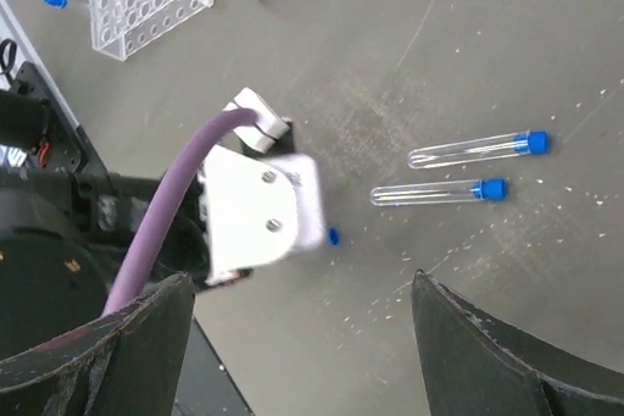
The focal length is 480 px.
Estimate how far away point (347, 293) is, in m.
0.341
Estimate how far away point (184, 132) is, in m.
0.445
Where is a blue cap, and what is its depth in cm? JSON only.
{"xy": [491, 190], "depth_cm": 28.3}
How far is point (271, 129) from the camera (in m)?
0.188
